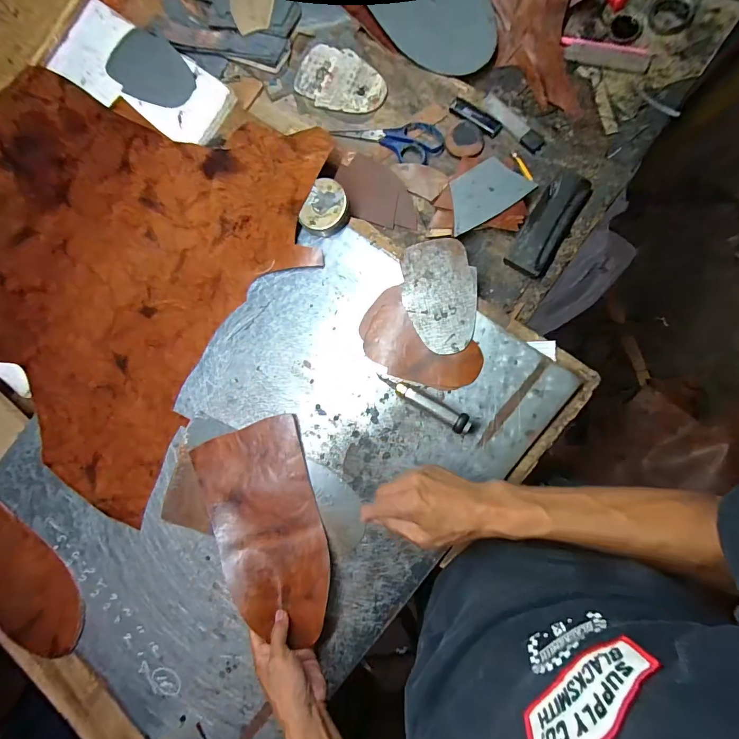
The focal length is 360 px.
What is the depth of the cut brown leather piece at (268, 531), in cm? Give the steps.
Opposite edges: (241, 428), (299, 649)
Real span across the line of sight ≈ 31.6 cm
Span in the image = √((299 - 241)² + (649 - 428)²) = 228 px
Depth = focal length · real span / span in the image = 360 · 31.6 / 228 = 49.9 cm
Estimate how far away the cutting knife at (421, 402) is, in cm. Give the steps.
Opposite edges: (376, 373), (470, 432)
Real span across the line of sight ≈ 14.6 cm
Span in the image = √((470 - 376)² + (432 - 373)²) = 111 px
Depth = focal length · real span / span in the image = 360 · 14.6 / 111 = 47.4 cm
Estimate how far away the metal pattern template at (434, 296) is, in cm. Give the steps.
Opposite edges: (439, 238), (442, 355)
Real span across the line of sight ≈ 16.0 cm
Span in the image = √((442 - 439)² + (355 - 238)²) = 117 px
Depth = focal length · real span / span in the image = 360 · 16.0 / 117 = 49.2 cm
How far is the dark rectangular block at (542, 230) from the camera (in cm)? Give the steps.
Opposite edges: (578, 174), (521, 272)
Real span across the line of sight ≈ 15.8 cm
Span in the image = √((578 - 521)² + (272 - 174)²) = 113 px
Depth = focal length · real span / span in the image = 360 · 15.8 / 113 = 50.3 cm
